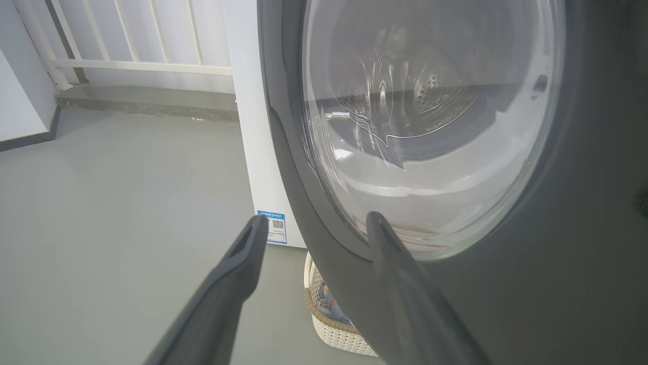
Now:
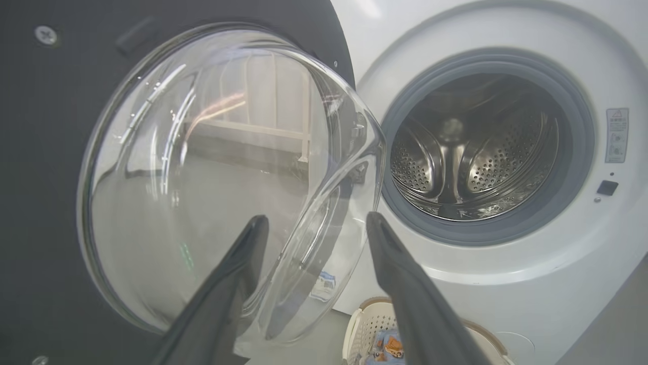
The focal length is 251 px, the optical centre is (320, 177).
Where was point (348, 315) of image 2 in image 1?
[304, 251]
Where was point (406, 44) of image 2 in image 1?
out of view
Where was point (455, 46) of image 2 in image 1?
out of view
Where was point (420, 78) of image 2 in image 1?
out of view
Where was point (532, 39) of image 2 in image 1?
out of view
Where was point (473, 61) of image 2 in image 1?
out of view
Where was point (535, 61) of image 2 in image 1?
out of view
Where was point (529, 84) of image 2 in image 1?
out of view
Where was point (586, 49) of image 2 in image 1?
out of view
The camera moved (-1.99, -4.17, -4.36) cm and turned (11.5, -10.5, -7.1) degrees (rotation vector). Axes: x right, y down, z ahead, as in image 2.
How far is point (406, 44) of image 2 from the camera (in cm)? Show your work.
In image 1: out of view, so can't triangulate
Estimated depth ≈ 36.4 cm
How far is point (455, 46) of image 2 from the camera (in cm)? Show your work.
In image 1: out of view, so can't triangulate
Estimated depth ≈ 34.6 cm
